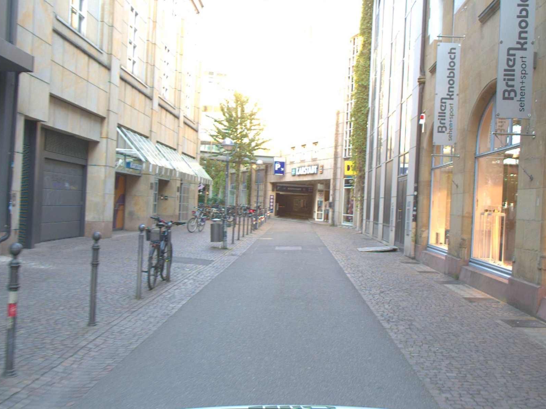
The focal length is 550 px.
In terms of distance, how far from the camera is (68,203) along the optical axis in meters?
17.2

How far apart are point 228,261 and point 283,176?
114 ft

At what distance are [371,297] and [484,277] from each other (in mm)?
2574

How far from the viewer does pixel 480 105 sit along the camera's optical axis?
1114 centimetres

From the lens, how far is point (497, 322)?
294 inches

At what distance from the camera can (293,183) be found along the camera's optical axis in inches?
2102

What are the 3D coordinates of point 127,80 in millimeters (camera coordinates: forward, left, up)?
(20217, 5363, 4360)

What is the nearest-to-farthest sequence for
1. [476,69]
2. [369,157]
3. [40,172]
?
1. [476,69]
2. [40,172]
3. [369,157]

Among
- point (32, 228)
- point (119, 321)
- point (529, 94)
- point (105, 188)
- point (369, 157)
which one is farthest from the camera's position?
point (369, 157)

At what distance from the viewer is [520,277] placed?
8631 mm

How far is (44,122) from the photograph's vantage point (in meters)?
13.8

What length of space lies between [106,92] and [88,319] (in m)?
12.9

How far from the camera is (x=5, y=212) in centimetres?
1180

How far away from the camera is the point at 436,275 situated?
1230 centimetres

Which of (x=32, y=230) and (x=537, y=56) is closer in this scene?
(x=537, y=56)

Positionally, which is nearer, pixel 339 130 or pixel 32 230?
pixel 32 230

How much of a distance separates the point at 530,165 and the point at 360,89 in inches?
860

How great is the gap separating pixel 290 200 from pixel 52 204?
46.4m

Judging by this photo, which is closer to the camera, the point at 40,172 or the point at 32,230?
the point at 32,230

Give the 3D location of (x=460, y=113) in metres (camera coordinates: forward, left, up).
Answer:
(12.35, -4.18, 1.93)

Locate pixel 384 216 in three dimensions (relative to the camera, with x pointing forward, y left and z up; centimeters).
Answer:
(2228, -448, -45)

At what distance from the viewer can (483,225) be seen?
38.0 ft

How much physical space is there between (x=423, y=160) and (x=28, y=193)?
10.7 metres
